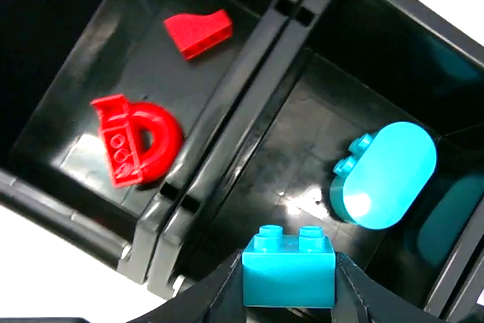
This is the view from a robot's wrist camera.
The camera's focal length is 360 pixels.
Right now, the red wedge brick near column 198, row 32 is 0.138 metres from the gripper tips.
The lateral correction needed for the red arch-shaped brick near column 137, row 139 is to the left.
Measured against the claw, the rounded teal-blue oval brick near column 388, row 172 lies right.
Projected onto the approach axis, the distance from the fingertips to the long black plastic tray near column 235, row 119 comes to 0.038 metres.
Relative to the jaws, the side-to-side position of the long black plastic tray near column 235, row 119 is 0.021 metres left.
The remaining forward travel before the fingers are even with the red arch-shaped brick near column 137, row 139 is 0.076 metres.
